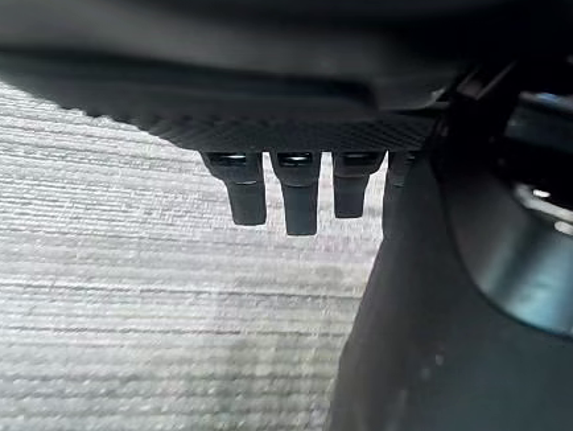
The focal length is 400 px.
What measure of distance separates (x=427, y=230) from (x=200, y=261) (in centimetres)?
18.0

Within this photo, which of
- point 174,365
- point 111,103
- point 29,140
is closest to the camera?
point 111,103

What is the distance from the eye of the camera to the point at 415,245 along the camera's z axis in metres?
0.065

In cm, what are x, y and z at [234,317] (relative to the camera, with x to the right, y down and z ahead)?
(-2.6, 5.1, 21.0)

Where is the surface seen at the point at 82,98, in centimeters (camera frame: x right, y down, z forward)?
(-3.1, -1.8, 6.7)

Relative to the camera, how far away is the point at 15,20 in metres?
0.054

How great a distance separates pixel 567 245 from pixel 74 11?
2.68 inches

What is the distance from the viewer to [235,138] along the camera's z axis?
0.281 feet

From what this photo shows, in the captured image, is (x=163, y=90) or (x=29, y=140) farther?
(x=29, y=140)

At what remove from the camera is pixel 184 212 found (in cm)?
24.4

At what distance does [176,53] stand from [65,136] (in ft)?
0.828

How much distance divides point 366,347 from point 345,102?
0.151ft

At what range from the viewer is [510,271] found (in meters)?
0.050

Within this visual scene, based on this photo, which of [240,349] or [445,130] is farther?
[240,349]

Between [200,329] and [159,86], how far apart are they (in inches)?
6.41

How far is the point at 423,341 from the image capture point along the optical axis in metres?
0.063

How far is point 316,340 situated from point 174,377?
6.6cm

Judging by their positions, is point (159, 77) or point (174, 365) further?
point (174, 365)

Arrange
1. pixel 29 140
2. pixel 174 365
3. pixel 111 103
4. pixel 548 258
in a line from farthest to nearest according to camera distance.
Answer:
pixel 29 140 → pixel 174 365 → pixel 111 103 → pixel 548 258

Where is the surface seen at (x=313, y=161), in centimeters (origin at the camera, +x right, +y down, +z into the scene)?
(0.8, -1.7, 12.5)

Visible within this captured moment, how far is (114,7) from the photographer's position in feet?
0.171

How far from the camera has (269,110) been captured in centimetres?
6.7

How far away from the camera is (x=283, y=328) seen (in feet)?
0.682
